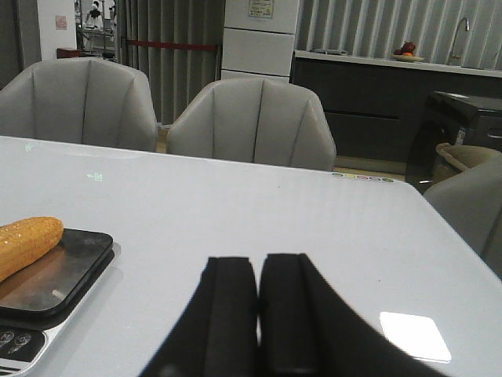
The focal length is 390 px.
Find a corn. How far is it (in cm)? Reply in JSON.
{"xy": [26, 242], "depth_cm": 37.5}
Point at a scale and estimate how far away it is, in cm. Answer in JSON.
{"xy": [47, 282], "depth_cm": 36.6}
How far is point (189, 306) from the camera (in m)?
0.09
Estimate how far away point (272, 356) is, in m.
0.08
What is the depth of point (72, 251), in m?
0.42
